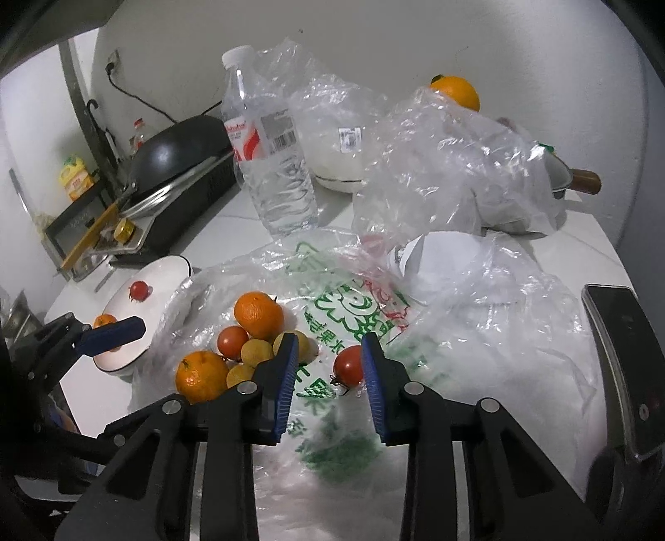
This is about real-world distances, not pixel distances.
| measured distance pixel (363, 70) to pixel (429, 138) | 0.407 meters. |
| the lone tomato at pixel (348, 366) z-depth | 0.148 meters. |
